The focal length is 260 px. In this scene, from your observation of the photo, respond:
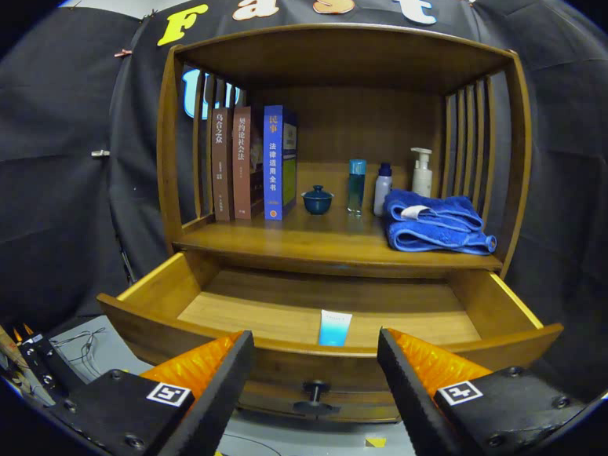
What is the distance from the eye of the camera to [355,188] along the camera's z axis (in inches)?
23.66

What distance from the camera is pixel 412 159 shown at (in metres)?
0.62

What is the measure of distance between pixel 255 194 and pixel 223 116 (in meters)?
0.21

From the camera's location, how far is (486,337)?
285mm

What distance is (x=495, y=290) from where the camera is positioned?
29.6 cm

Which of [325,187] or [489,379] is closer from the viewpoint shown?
[489,379]

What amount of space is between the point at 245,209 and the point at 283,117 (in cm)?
24.6

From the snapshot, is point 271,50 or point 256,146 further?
point 256,146

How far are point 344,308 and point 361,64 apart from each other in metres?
0.52

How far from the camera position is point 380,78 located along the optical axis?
468 millimetres

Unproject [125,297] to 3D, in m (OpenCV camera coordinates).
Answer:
(-0.234, 0.103, 0.264)

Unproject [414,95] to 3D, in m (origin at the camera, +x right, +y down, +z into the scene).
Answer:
(0.291, -0.409, 0.557)

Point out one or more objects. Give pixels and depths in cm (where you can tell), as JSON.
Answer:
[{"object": "open drawer", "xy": [329, 361], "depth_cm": 17.5}, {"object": "light-blue tube", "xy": [334, 327]}]

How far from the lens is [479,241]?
0.36 m

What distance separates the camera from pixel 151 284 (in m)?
0.32

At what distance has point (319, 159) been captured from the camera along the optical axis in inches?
26.60

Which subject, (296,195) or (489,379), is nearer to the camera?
(489,379)

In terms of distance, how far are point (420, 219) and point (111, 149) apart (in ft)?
4.59
